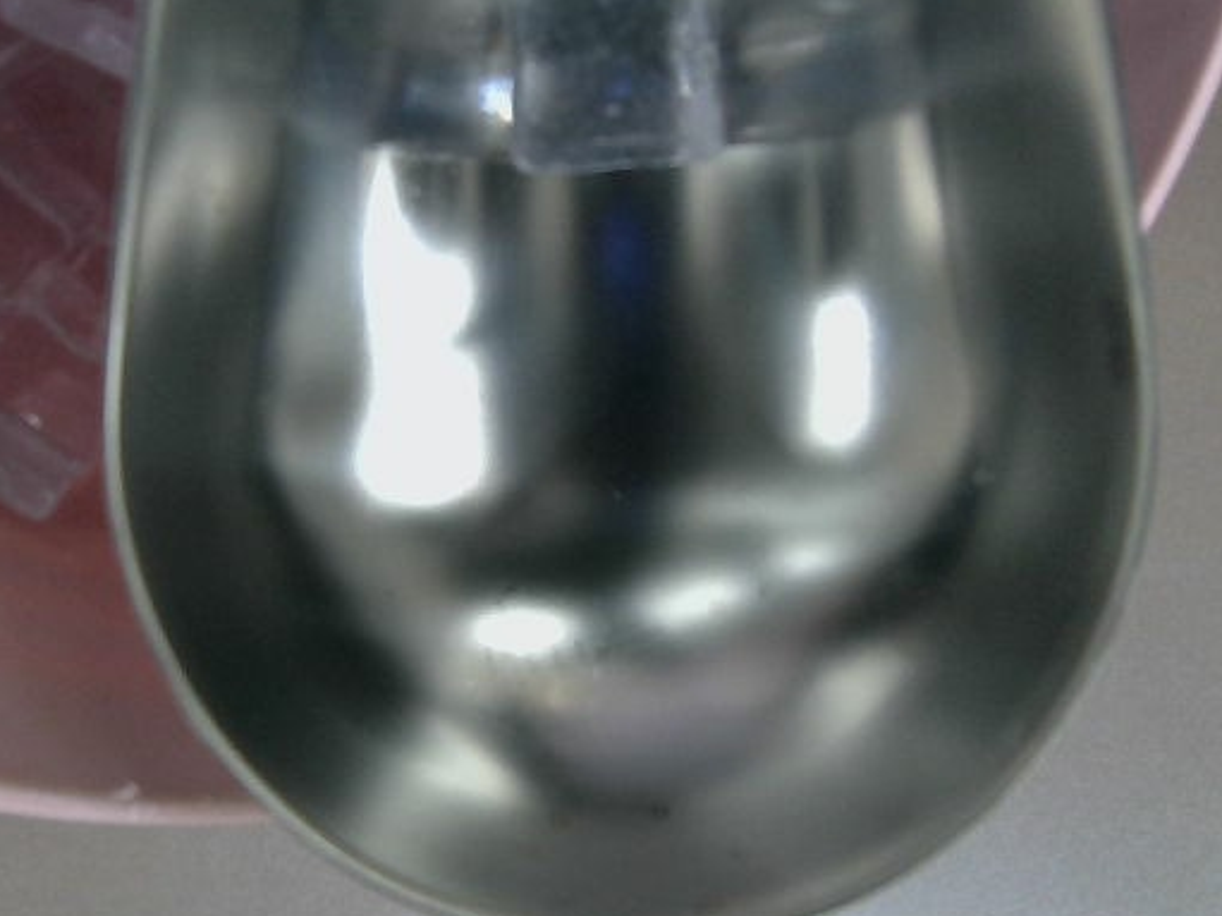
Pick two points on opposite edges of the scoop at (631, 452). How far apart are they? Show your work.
Real span ≈ 10.3 cm
Edges: (111, 452), (1149, 452)
Span in pixels = 1149 - 111 = 1038 px
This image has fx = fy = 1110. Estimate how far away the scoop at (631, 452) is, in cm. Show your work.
Distance = focal length × real span / span in pixels = 1110 × 10.3 / 1038 = 11.0 cm
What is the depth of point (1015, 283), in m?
0.11
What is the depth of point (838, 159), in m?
0.11
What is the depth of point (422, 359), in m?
0.11
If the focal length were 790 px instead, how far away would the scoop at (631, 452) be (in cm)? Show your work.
Distance = focal length × real span / span in pixels = 790 × 10.3 / 1038 = 7.8 cm
